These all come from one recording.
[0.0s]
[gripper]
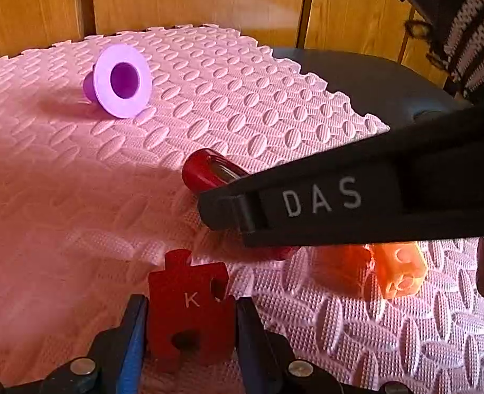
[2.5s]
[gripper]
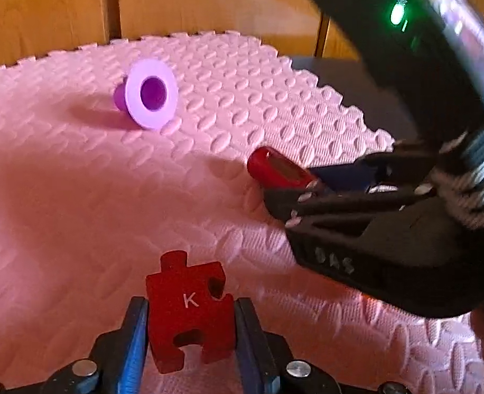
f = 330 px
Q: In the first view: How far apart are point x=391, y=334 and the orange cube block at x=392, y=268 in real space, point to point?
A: about 0.031 m
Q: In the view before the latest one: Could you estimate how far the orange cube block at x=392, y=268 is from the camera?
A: about 0.132 m
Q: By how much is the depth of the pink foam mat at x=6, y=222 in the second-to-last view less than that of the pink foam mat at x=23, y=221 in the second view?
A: 0.026 m
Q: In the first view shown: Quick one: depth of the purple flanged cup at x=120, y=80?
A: about 0.222 m
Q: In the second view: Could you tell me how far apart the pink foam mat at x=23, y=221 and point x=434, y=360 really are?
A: about 0.257 m
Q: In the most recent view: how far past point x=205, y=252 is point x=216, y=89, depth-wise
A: about 0.143 m
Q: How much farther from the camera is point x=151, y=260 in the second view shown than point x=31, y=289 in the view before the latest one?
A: 0.047 m
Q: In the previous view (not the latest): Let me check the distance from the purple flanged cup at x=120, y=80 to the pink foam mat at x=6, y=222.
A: about 0.135 m
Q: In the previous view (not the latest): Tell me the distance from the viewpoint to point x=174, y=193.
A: about 0.177 m
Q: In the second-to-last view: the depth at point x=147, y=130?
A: about 0.219 m
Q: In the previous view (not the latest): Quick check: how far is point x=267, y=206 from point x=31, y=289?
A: about 0.114 m
